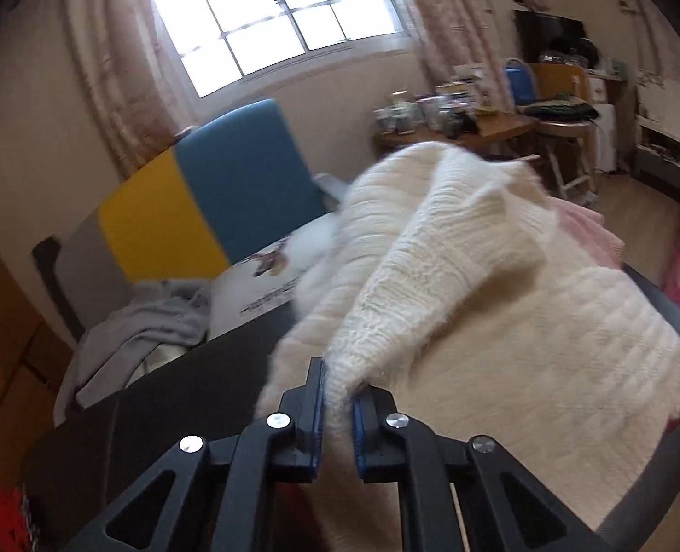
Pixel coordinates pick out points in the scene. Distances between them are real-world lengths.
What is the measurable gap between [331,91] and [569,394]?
1.287 metres

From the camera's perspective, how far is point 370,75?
3.444ft

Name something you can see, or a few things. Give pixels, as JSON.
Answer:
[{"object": "cream knitted sweater", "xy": [503, 300]}, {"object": "cluttered wooden desk", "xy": [480, 125]}, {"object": "pink garment", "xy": [586, 226]}]

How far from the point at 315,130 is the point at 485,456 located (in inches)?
49.37

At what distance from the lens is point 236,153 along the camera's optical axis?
82.1 centimetres

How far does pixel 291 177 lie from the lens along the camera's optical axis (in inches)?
35.07

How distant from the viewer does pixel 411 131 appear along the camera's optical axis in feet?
3.306

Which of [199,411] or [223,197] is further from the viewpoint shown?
[223,197]

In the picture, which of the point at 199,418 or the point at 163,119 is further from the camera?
the point at 163,119

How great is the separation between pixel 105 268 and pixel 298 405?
3.671ft

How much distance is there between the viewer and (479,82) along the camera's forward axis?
2.848ft

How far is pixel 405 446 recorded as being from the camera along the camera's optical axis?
6.1cm

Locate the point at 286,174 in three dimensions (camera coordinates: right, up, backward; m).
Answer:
(-0.174, 0.335, -0.884)

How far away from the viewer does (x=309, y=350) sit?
15.3 centimetres

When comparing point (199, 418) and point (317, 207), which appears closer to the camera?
point (199, 418)

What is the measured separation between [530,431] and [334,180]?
0.884 m

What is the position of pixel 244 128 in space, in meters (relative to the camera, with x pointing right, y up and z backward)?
(-0.310, 0.488, -0.806)

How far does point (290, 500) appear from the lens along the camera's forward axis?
0.206m
